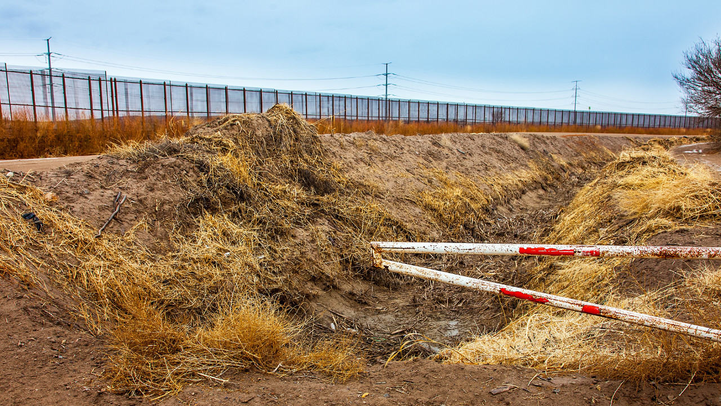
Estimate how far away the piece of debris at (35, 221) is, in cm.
423.4
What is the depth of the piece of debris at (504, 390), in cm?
264.6
